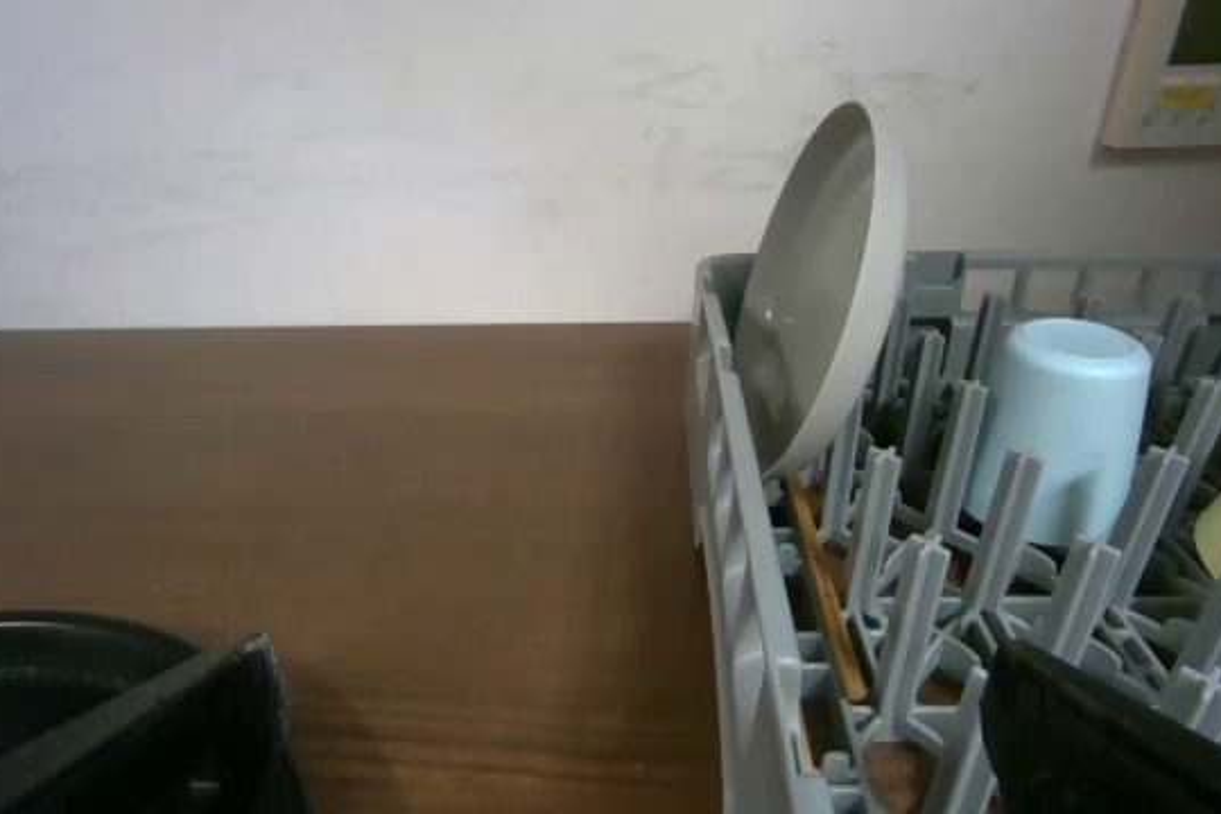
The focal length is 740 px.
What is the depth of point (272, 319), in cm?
63.8
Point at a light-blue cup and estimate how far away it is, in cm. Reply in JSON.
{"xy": [1070, 365], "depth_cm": 30.0}
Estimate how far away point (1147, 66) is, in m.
0.51
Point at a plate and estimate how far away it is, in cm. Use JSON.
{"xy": [787, 313], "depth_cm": 41.1}
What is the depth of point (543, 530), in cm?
39.2
